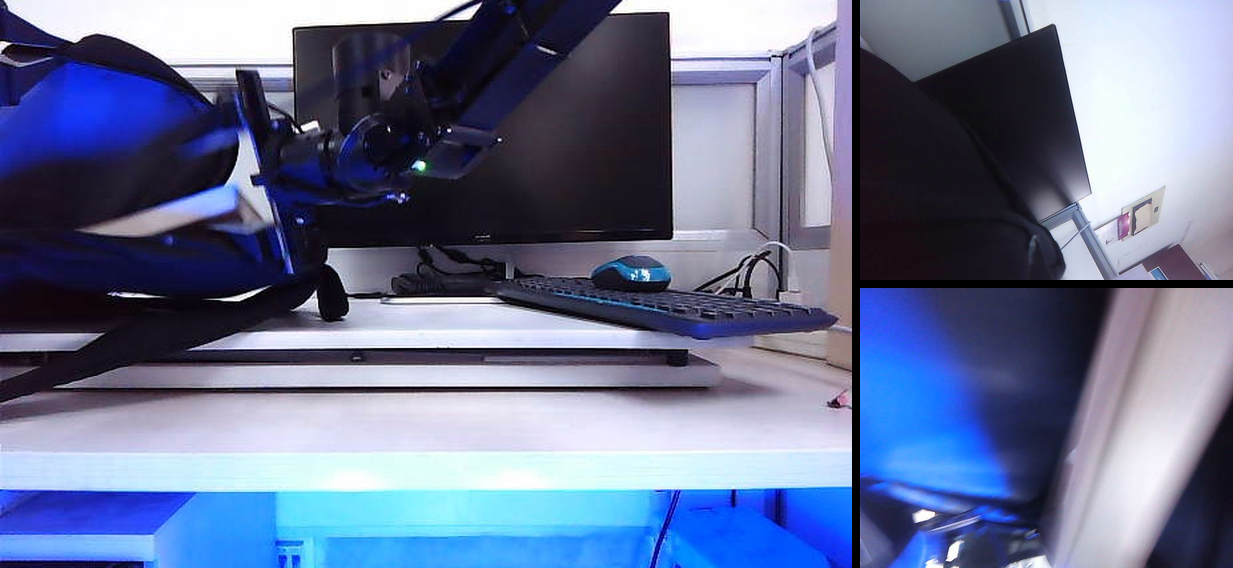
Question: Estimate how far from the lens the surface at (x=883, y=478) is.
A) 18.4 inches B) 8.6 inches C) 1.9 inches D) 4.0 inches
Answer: B) 8.6 inches

